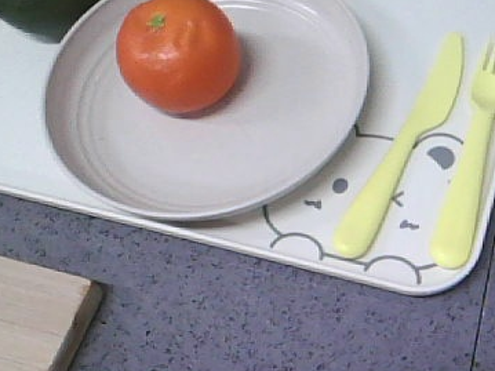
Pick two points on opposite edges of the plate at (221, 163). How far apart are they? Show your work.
True size ≈ 20.3 cm
Opposite edges: (55, 148), (360, 29)
Size in the image = √((360 - 55)² + (148 - 29)²) = 327 px
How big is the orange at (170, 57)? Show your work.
True size ≈ 7.0 cm
Opposite edges: (124, 80), (232, 27)
Size in the image = √((232 - 124)² + (80 - 27)²) = 120 px
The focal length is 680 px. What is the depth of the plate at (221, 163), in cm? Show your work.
Depth = focal length · true size / size in the image = 680 · 20.3 / 327 = 42.2 cm
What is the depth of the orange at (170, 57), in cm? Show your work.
Depth = focal length · true size / size in the image = 680 · 7.0 / 120 = 39.7 cm
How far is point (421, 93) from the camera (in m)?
0.42
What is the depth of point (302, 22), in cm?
46.3
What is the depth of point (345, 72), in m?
0.44
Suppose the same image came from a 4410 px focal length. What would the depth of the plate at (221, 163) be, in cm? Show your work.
Depth = focal length · true size / size in the image = 4410 · 20.3 / 327 = 273.8 cm
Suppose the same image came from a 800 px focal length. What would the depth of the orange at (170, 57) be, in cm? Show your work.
Depth = focal length · true size / size in the image = 800 · 7.0 / 120 = 46.7 cm
